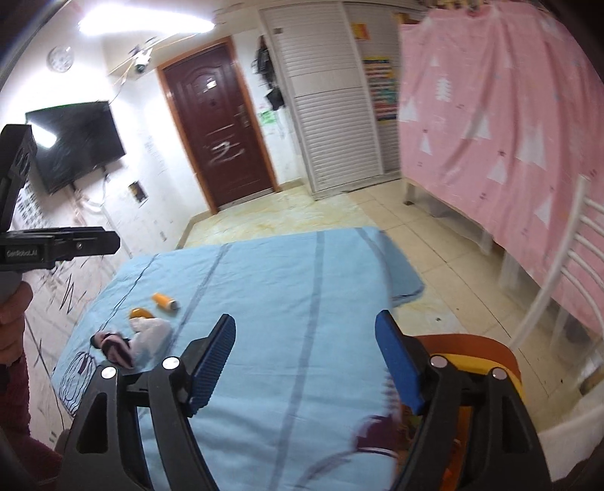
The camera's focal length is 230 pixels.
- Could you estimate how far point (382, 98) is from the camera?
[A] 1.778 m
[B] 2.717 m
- [A]
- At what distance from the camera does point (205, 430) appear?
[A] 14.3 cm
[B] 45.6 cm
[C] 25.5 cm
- [A]
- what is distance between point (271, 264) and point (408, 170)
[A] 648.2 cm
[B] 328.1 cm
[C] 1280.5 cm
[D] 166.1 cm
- [D]
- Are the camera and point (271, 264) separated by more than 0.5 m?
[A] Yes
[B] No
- [B]
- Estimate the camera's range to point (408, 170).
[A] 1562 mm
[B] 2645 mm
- [A]
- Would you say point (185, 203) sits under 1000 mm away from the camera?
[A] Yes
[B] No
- [B]
